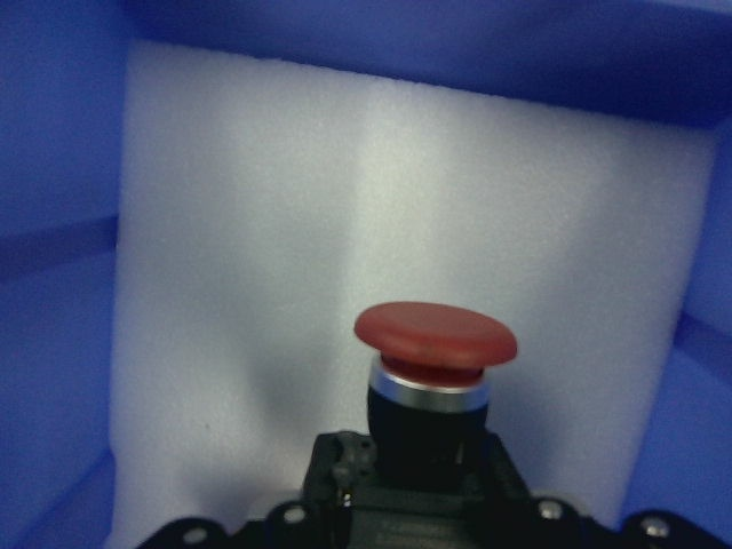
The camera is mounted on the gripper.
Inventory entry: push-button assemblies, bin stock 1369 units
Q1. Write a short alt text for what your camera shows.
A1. A gripper is in front of a round, red-topped object in a blue bin with a pale foam-like bottom.

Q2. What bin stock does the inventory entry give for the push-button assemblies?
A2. The entry gives a bin stock of 1369 units.

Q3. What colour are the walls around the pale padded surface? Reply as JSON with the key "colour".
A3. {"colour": "blue"}

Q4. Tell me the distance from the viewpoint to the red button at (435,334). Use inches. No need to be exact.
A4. 5 inches

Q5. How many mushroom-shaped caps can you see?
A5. Just one

